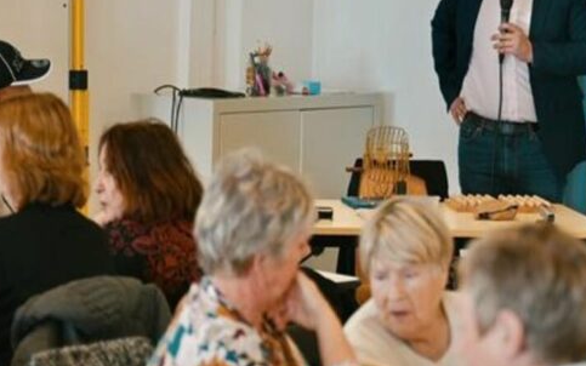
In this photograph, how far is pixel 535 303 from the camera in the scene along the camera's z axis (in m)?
2.84

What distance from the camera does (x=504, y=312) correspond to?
286cm

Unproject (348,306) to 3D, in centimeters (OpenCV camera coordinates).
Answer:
(16, 36, 577)

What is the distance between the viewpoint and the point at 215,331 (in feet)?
12.5

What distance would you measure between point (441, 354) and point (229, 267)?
65 cm

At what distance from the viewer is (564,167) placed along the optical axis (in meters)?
7.86

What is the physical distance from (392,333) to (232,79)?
16.4ft

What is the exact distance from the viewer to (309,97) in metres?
9.00

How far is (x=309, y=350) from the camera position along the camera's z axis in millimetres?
4472

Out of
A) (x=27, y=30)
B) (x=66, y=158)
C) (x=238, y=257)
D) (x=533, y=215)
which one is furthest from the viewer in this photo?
(x=27, y=30)

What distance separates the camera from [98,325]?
4.39m

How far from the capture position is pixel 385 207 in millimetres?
4312

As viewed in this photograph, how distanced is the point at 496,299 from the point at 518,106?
5.09 m

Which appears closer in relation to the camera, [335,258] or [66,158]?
[66,158]

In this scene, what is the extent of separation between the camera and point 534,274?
9.38ft

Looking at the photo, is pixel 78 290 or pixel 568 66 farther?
pixel 568 66

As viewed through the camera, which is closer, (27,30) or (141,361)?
(141,361)

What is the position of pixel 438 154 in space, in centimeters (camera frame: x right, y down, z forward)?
(67, -13, 903)

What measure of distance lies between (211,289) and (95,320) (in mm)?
558

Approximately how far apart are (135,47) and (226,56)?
0.47 m

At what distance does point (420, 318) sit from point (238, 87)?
5050 millimetres

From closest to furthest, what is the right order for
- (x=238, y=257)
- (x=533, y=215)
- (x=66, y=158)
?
(x=238, y=257), (x=66, y=158), (x=533, y=215)

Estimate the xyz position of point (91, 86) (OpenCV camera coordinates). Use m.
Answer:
(-0.90, -0.43, 8.93)
